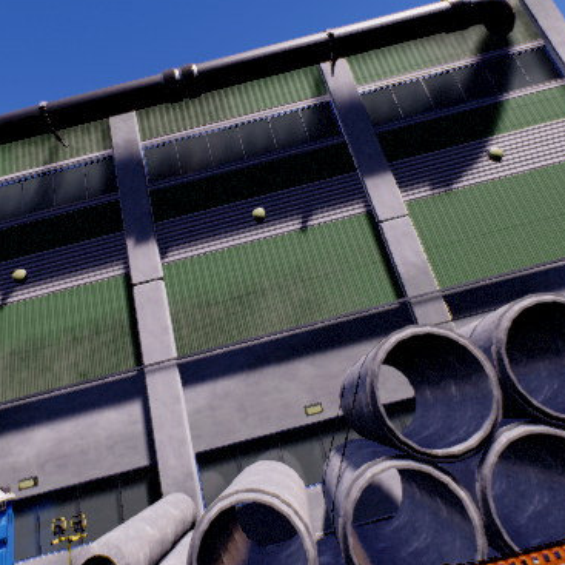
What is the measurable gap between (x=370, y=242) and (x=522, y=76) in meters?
8.47

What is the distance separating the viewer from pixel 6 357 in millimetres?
15125

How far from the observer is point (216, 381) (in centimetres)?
1487

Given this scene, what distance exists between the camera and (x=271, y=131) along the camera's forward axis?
55.4ft

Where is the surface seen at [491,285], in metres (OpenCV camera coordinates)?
(6.13, -0.06, 15.36)

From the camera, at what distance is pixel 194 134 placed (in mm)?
16845

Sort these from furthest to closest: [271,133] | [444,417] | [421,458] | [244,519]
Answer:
1. [271,133]
2. [244,519]
3. [444,417]
4. [421,458]

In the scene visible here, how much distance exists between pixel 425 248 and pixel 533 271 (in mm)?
3102

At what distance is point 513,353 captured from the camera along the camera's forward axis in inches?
481

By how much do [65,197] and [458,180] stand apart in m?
13.3

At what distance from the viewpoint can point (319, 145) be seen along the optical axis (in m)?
16.6

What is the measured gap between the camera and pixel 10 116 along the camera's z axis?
50.0 feet

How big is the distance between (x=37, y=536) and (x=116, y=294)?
6.66 meters

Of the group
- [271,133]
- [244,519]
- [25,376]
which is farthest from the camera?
[271,133]

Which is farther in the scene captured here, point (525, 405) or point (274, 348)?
point (274, 348)

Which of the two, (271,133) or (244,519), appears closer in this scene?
(244,519)

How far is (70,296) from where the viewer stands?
15532 millimetres

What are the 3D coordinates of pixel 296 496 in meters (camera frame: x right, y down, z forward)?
(0.20, 3.88, 10.11)

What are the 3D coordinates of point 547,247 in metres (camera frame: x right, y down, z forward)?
(7.92, -1.22, 15.60)

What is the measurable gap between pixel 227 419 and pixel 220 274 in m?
4.17

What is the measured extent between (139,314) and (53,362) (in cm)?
296

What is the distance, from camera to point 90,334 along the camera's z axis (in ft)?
50.0

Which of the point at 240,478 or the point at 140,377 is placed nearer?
the point at 240,478
